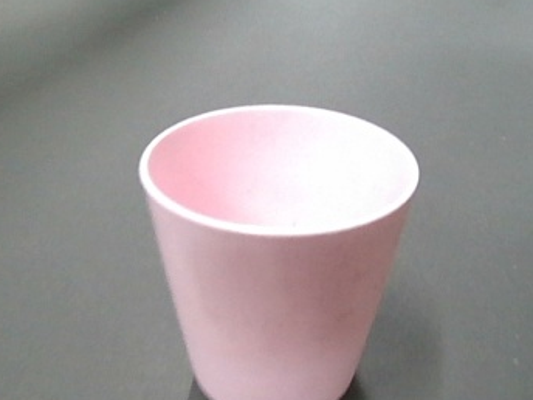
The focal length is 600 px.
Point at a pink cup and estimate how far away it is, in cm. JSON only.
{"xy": [281, 203], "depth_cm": 20.6}
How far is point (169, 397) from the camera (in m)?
0.202
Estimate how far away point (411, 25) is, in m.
0.581
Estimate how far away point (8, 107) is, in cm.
39.5
